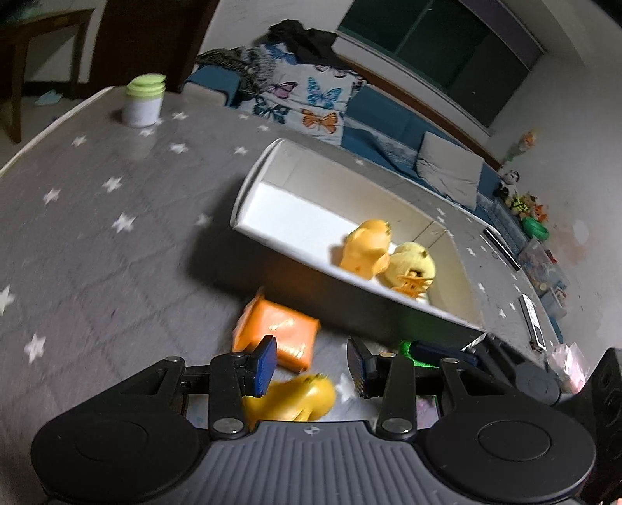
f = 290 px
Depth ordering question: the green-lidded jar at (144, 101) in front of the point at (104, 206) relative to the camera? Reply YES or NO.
NO
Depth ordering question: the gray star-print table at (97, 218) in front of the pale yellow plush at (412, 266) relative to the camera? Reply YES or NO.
YES
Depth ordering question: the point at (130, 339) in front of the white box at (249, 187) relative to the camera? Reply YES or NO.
YES
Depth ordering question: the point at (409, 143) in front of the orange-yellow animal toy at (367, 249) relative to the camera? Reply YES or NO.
NO
